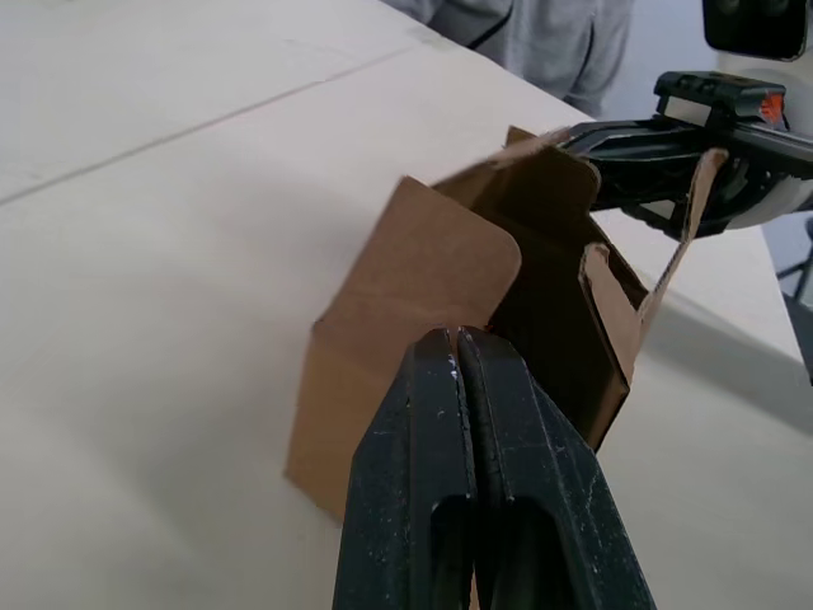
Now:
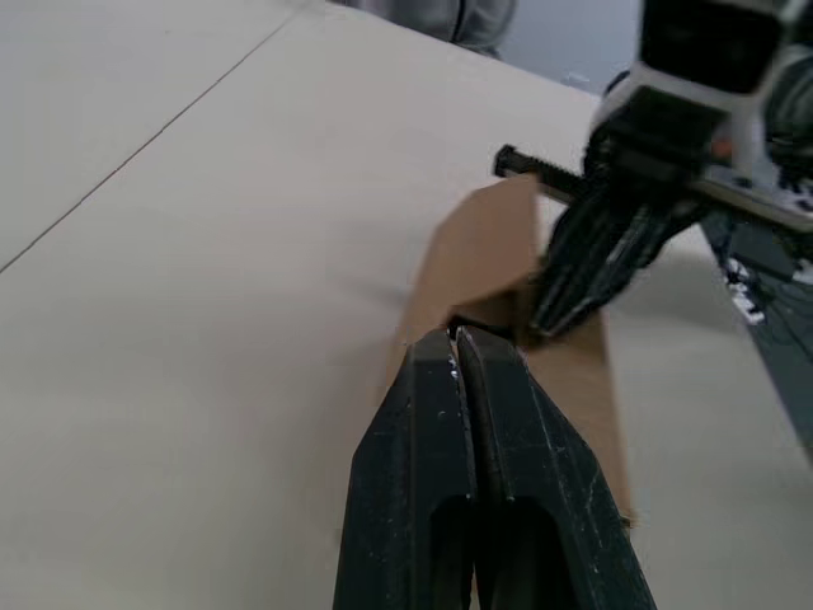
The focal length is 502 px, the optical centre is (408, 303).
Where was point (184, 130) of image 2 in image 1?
[295, 107]
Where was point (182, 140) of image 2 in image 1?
[290, 114]
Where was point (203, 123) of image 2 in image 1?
[313, 106]
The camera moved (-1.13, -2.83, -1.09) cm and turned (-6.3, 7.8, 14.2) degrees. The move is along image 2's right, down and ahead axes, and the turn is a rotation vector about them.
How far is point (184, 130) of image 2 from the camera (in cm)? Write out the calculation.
Same point in image 1: (295, 107)
Lens distortion: small
Without the rotation = (295, 107) rotated by (6.3, -7.8, -14.2) degrees = (156, 76)
Shift in y = 76 - 130 = -54 px
Pixels from centre = 76 - 303 = -227 px
Depth = (focal length * move down - pixels from centre * move ahead) / shift = (502 * (-2.83) - (-227) * (-1.09)) / (-54) = (-1420.66 - 247.43) / (-54) = -1668.09 / (-54) = 30.9 cm
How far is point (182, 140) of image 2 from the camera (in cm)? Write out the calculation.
Same point in image 1: (290, 114)
Lens distortion: small
Without the rotation = (290, 114) rotated by (6.3, -7.8, -14.2) degrees = (153, 85)
Shift in y = 85 - 140 = -55 px
Pixels from centre = 85 - 303 = -218 px
Depth = (focal length * move down - pixels from centre * move ahead) / shift = (502 * (-2.83) - (-218) * (-1.09)) / (-55) = (-1420.66 - 237.62) / (-55) = -1658.28 / (-55) = 30.2 cm
